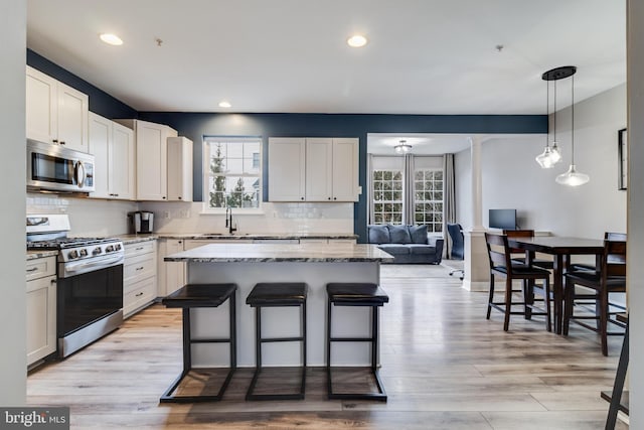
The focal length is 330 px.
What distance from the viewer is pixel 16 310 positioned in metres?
0.80

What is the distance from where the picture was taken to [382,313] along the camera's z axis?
382cm

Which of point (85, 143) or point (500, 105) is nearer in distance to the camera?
point (85, 143)

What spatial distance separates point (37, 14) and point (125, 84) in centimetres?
135

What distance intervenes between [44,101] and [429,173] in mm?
7995

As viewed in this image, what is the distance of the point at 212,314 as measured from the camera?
245cm

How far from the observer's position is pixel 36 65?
2.99m

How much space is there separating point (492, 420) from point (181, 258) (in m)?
2.16

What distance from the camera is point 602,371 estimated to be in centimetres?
244

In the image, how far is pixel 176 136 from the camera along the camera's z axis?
4.71 m

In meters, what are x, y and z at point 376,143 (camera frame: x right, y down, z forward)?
(1.22, -1.59, 7.23)

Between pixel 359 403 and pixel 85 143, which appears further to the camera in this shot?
pixel 85 143

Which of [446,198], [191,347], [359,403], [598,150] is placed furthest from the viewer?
[446,198]

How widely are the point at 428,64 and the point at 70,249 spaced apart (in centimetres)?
361

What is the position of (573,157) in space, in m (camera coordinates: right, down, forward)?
(3.54, -0.81, 4.59)

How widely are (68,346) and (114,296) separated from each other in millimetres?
653

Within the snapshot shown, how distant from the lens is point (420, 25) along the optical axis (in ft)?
8.36

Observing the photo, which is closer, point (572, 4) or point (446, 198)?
point (572, 4)

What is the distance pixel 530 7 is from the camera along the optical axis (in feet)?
7.63

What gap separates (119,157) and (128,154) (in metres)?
0.19

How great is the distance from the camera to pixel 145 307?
4000 millimetres

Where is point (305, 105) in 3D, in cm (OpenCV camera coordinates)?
(-23, -151, 447)

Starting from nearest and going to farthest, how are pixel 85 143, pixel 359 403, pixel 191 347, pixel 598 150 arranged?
pixel 359 403 < pixel 191 347 < pixel 85 143 < pixel 598 150
